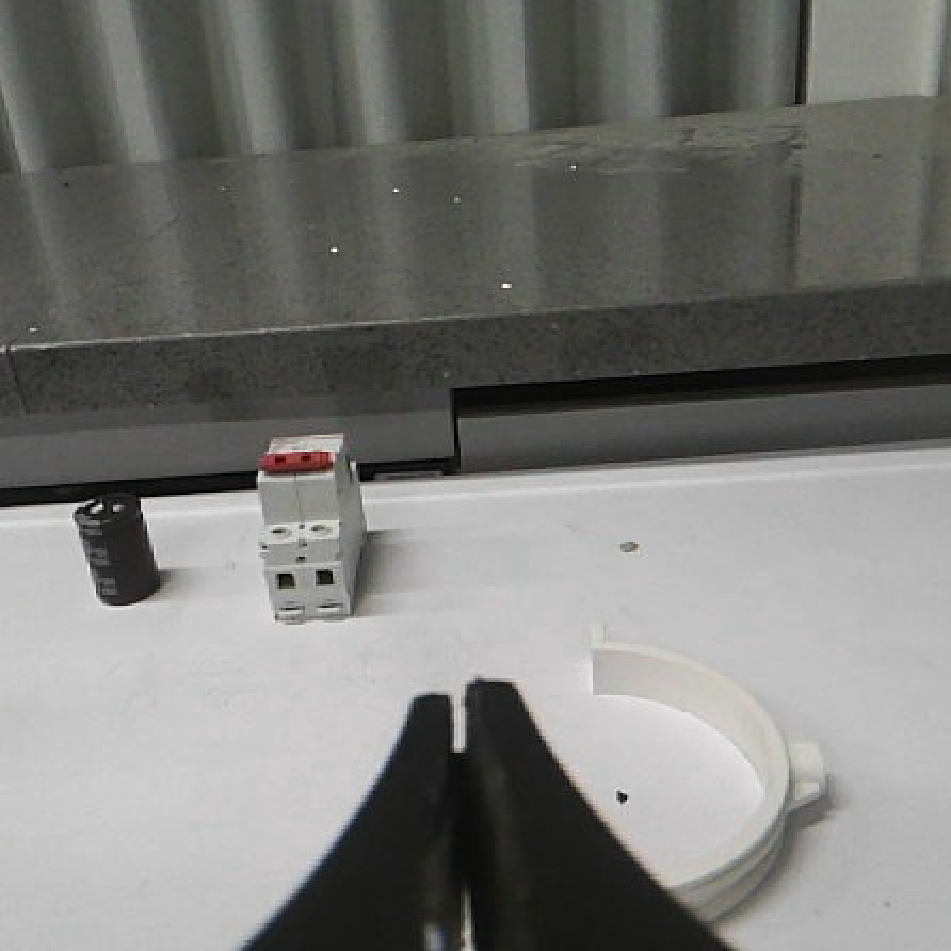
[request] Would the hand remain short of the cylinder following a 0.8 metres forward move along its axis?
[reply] no
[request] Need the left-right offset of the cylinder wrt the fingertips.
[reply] left 0.164 metres
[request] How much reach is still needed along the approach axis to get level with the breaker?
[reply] 0.335 metres
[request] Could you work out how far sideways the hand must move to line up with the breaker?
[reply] left 0.071 metres
